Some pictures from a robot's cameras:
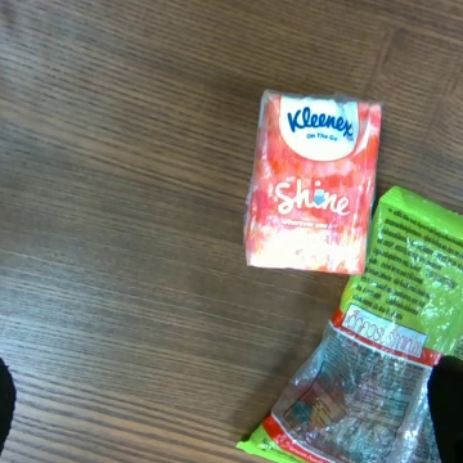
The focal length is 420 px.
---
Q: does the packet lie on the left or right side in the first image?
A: Right.
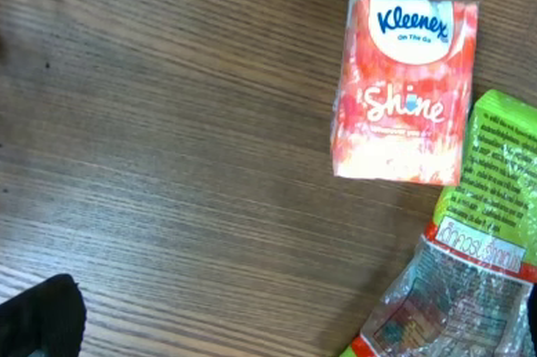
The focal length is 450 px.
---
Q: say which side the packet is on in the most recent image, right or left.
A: Right.
